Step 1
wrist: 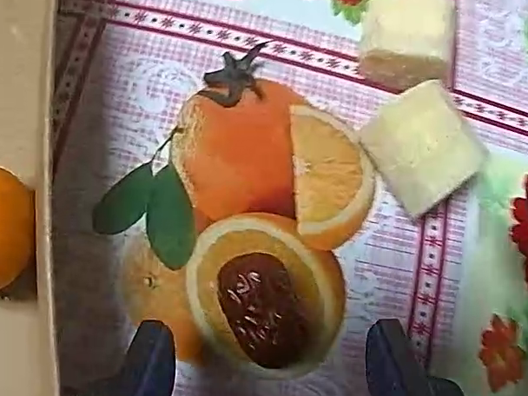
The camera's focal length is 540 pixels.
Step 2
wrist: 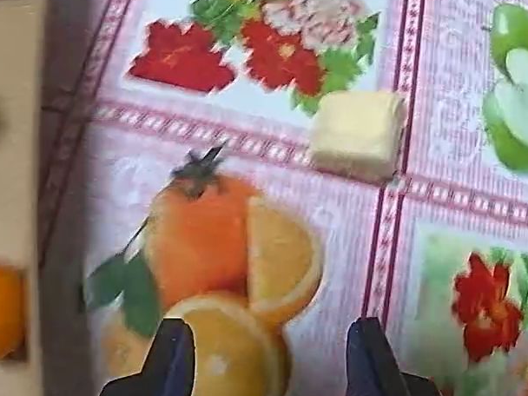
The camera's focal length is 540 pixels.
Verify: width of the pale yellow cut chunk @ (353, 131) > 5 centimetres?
No
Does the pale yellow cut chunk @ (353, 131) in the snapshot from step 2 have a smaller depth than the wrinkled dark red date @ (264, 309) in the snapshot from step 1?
No
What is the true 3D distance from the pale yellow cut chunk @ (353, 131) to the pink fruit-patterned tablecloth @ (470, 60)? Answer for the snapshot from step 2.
8.5 centimetres
